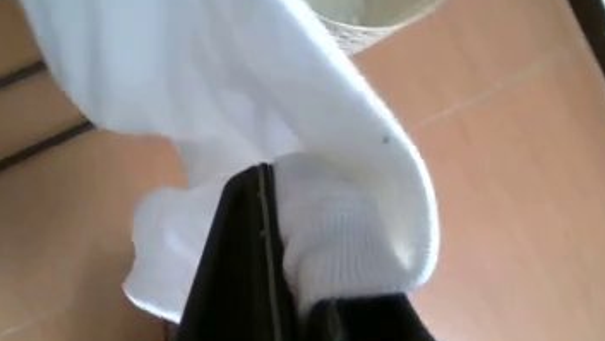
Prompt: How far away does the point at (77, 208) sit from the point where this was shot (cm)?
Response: 118.5 centimeters

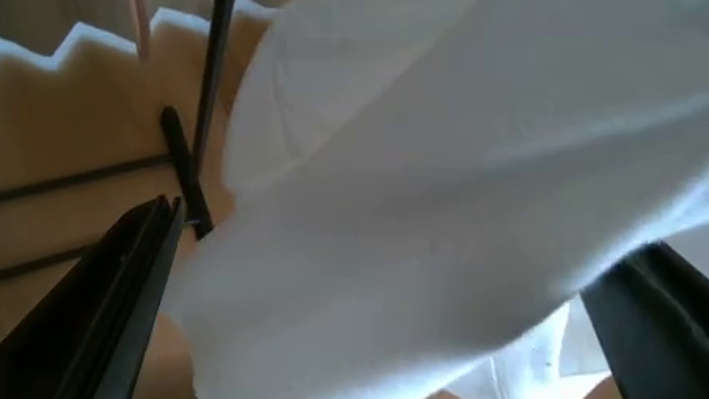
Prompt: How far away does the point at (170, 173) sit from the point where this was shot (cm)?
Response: 120.5 centimeters

